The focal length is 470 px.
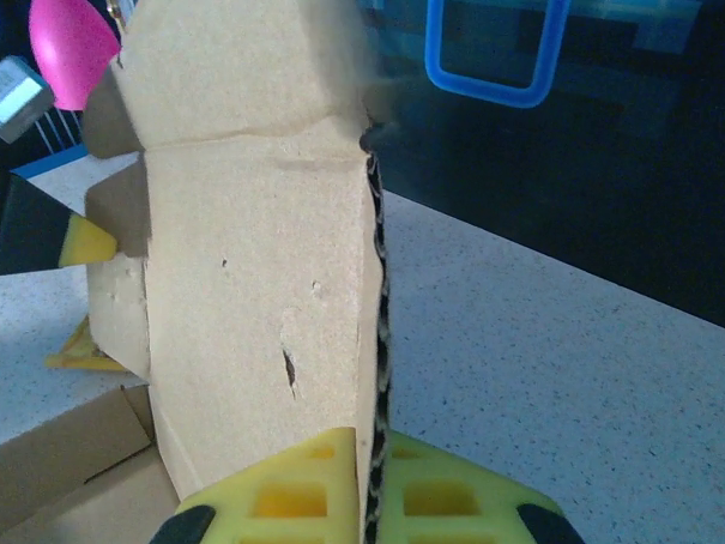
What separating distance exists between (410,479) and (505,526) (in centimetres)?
1.6

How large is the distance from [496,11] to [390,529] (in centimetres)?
44.8

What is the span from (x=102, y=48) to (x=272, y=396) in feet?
1.581

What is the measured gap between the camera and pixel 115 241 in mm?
294

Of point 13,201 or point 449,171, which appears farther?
point 449,171

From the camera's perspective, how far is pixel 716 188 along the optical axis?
0.362 meters

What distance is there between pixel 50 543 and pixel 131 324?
0.147 metres

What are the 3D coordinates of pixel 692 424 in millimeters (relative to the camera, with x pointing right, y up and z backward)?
(240, -112, -339)

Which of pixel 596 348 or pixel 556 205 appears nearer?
pixel 596 348

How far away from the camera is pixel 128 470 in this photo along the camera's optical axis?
0.325 metres

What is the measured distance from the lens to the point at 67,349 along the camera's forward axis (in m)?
0.380

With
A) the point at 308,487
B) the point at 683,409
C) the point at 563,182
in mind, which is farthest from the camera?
the point at 563,182

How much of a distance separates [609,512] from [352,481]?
0.303m

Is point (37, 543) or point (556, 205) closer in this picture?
point (37, 543)

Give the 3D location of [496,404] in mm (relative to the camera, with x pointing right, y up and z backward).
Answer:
(103, -102, -359)

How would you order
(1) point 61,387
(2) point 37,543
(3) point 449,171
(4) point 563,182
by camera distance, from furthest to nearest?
(3) point 449,171, (4) point 563,182, (1) point 61,387, (2) point 37,543

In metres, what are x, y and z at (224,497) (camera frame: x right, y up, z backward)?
(-0.019, -0.032, -0.065)

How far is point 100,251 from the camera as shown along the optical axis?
0.289m

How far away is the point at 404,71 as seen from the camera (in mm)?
499

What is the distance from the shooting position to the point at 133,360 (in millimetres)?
312

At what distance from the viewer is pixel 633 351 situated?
15.44 inches

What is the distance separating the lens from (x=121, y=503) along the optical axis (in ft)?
1.007

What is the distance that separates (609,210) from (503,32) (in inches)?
7.21
